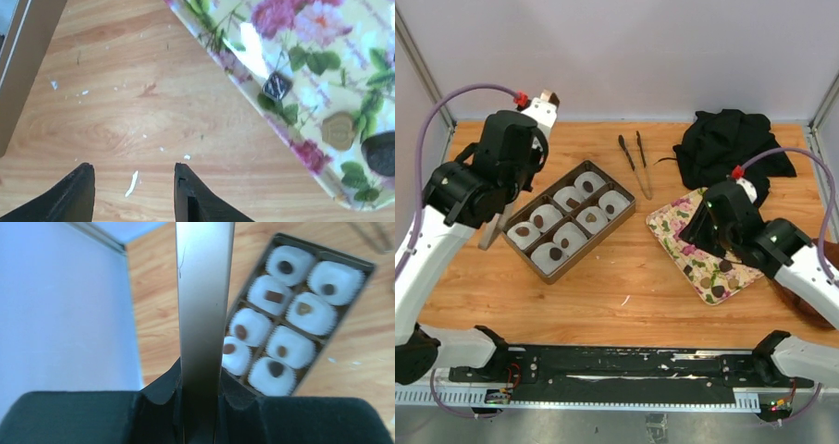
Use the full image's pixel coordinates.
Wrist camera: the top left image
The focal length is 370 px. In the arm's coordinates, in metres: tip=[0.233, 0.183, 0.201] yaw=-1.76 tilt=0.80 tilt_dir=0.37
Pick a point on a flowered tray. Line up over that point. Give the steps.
Flowered tray: pixel (336, 67)
Going straight down, the gripper lands at: (249, 106)
Gap right in the picture ≈ 0.063 m
Gap up in the picture ≈ 0.034 m
Picture right, in the arm's axes = (cos(yaw), sin(yaw)) = (cos(-1.76), sin(-1.76)) = (-0.188, -0.982)
Picture up, in the arm's axes = (-sin(yaw), cos(yaw)) = (0.982, -0.188)
Move = gap right × picture right + gap up × picture up = 0.063 × (-0.188, -0.982) + 0.034 × (0.982, -0.188) = (0.022, -0.068) m
New position = tip + move = (0.233, 0.183) + (0.022, -0.068) = (0.255, 0.115) m
Length of the move = √(0.022² + (-0.068)²) = 0.071 m
Lined up to begin with (within 0.02 m)? 0.071 ≥ 0.02, so no
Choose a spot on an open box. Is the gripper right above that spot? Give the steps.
Open box: pixel (24, 40)
Going straight down, the gripper lands at: (249, 106)
Gap right in the picture ≈ -0.207 m
Gap up in the picture ≈ 0.054 m
Picture right, in the arm's axes = (cos(yaw), sin(yaw)) = (cos(-1.76), sin(-1.76)) = (-0.188, -0.982)
Picture up, in the arm's axes = (-sin(yaw), cos(yaw)) = (0.982, -0.188)
Move = gap right × picture right + gap up × picture up = -0.207 × (-0.188, -0.982) + 0.054 × (0.982, -0.188) = (0.092, 0.193) m
New position = tip + move = (0.233, 0.183) + (0.092, 0.193) = (0.325, 0.376) m
Length of the move = √(0.092² + 0.193²) = 0.214 m
Lined up (within 0.02 m)? 0.214 ≥ 0.02, so no
